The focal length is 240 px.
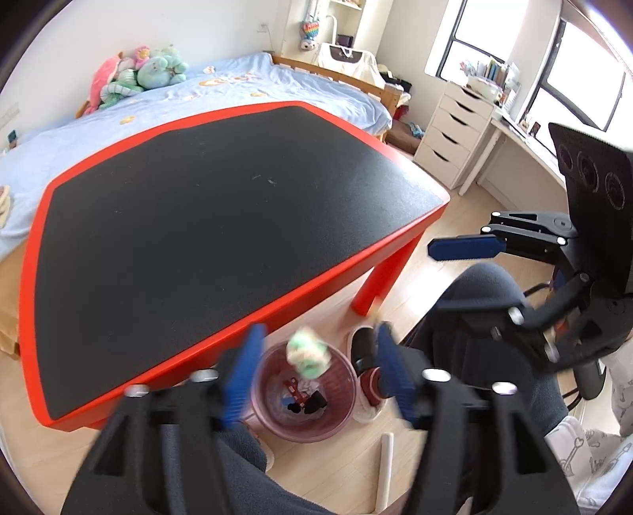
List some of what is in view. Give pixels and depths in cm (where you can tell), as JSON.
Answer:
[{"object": "blurred green-and-white crumpled wad", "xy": [308, 353]}, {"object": "pink waste bin", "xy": [272, 424], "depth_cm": 38.5}, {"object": "white leg", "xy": [385, 471], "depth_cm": 46.5}]

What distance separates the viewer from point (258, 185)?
1.033 ft

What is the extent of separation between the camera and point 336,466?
0.481 metres

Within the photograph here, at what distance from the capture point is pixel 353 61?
1.264 metres

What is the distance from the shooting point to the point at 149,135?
1.219 feet

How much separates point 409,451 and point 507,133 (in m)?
1.581

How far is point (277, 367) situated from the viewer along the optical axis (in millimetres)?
541

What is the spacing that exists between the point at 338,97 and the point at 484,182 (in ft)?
4.919

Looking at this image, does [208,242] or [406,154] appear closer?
[208,242]

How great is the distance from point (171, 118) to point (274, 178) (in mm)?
584

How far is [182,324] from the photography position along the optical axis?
0.189 metres

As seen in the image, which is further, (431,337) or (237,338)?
(431,337)

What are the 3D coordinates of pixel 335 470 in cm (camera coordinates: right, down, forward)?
(4.2, 52.7, 47.4)

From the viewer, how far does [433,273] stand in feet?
3.086

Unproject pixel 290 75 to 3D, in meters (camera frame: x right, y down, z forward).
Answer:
(-0.164, -1.071, 1.035)

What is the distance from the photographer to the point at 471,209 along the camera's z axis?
136.0cm

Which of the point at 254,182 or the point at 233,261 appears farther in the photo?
the point at 254,182

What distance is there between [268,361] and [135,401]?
0.440 meters
